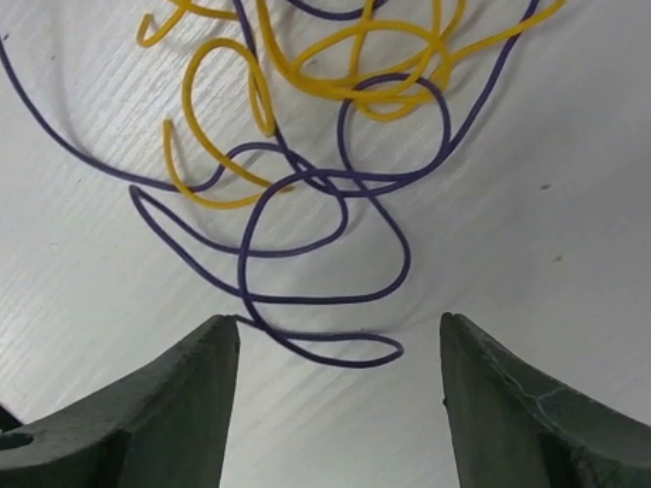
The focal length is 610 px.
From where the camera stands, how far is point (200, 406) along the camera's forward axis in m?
0.110

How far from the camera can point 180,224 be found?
0.180m

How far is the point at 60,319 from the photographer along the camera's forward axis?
19.4cm

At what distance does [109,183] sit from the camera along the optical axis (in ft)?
0.589

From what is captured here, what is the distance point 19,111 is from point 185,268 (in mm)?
65

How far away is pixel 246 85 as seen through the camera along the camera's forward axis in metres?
0.167

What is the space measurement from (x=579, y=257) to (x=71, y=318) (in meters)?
0.153

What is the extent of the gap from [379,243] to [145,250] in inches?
2.74

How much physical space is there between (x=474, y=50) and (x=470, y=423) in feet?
0.312

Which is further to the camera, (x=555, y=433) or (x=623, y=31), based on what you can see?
(x=623, y=31)

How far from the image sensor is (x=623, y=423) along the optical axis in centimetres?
8.1

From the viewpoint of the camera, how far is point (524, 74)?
15.7 cm

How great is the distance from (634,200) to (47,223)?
168mm

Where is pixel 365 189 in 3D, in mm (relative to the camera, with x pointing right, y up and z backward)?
(11, 15, -170)

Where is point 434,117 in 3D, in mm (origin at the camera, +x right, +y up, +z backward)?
(29, 34, -162)

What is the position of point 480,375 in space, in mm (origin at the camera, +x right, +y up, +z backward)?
(27, -23, -104)

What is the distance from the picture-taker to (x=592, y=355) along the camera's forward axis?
0.175 metres

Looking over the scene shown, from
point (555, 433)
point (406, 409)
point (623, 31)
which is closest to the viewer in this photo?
point (555, 433)

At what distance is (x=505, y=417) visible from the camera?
0.288ft

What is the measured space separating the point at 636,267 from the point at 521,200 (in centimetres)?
3.7

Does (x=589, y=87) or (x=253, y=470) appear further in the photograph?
(x=253, y=470)

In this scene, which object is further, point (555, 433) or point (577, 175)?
point (577, 175)

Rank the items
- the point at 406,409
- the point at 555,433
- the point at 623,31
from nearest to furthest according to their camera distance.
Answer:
the point at 555,433 < the point at 623,31 < the point at 406,409
